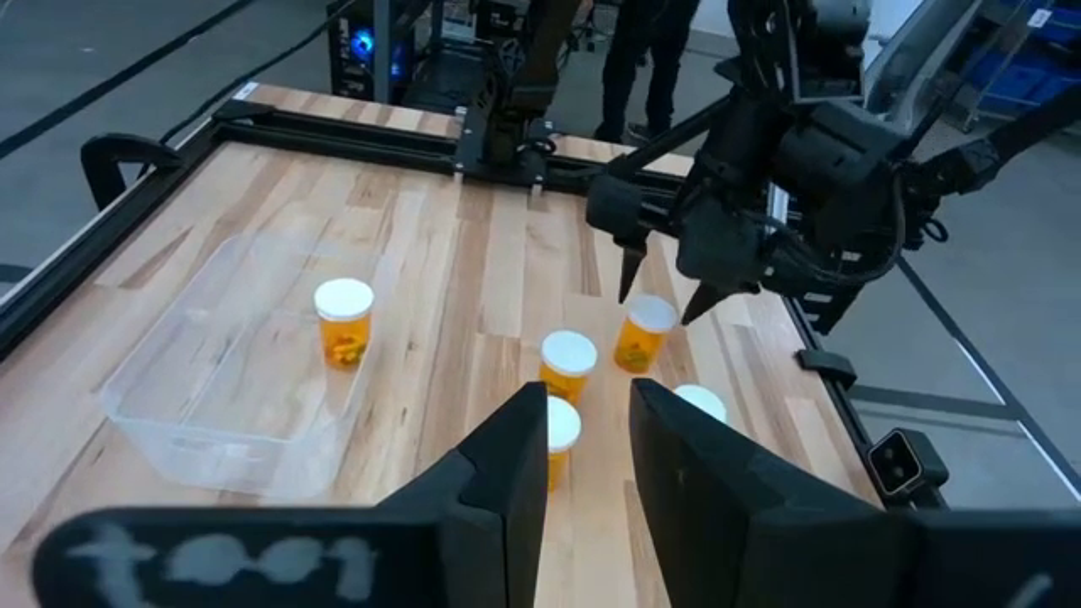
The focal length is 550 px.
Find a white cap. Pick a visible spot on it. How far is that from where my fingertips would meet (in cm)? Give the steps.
Where the fingertips would meet: pixel (595, 404), depth ≈ 11.0 cm
White cap: pixel (343, 294), depth ≈ 43.9 cm
Ahead = object depth − fingertip depth = 43.9 − 11.0 = 32.9 cm
Right of the fingertips ≈ -17.1 cm
Down from the fingertips ≈ -3.1 cm
Straight-line distance = √(ahead² + right² + down²) = √(32.9² + (-17.1)² + (-3.1)²) = 37.2 cm
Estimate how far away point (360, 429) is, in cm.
43.1
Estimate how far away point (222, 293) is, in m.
0.51
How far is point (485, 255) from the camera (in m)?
0.63
